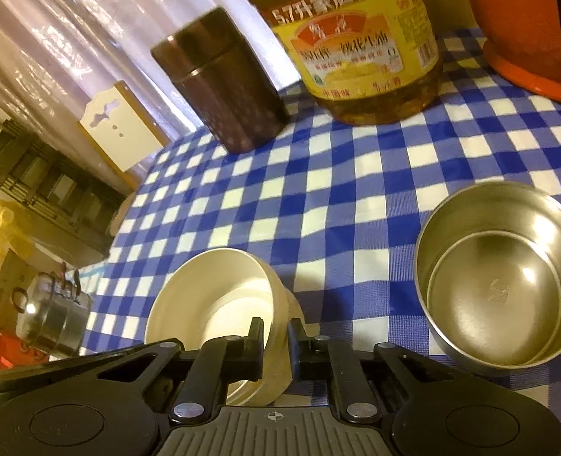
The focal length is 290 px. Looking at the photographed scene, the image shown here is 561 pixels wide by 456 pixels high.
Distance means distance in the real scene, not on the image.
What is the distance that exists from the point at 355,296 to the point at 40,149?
2319 millimetres

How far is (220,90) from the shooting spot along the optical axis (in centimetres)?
33.8

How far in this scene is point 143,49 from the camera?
3.643ft

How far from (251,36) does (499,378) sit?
1.377 meters

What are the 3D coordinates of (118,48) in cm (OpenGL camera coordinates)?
(-76.5, 88.6, -107.1)

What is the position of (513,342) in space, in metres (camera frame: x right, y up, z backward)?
(0.146, -0.067, -0.130)

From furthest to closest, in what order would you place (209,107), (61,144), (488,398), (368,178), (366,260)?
1. (61,144)
2. (209,107)
3. (368,178)
4. (366,260)
5. (488,398)

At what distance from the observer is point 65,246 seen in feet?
5.102

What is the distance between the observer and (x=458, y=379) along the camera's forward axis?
6.1 centimetres

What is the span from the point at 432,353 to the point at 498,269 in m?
0.075

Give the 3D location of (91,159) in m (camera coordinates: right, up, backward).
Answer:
(-1.294, 0.502, -1.705)

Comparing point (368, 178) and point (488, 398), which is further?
point (368, 178)

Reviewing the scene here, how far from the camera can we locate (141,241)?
0.403 m

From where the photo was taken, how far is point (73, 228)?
65.05 inches

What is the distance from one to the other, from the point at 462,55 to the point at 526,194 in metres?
0.298

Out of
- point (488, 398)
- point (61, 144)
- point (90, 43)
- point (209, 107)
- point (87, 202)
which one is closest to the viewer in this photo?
point (488, 398)

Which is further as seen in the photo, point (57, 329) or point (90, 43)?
point (90, 43)

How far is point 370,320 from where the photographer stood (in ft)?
0.628

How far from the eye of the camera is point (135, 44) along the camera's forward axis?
3.548 feet

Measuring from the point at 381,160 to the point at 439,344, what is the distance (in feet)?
0.597

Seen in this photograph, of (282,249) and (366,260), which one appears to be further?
(282,249)

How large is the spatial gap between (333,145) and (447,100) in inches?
5.79

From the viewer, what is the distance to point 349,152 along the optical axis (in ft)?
0.986
